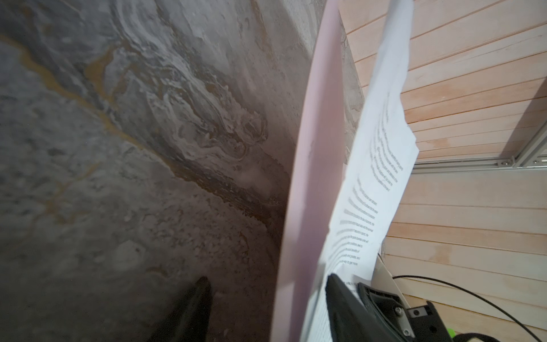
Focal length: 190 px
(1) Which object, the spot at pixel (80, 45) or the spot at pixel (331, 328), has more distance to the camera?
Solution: The spot at pixel (331, 328).
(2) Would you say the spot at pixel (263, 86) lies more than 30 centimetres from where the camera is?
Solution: No.
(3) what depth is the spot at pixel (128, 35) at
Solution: Around 7.5 centimetres.
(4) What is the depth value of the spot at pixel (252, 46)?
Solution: Around 13.6 centimetres.
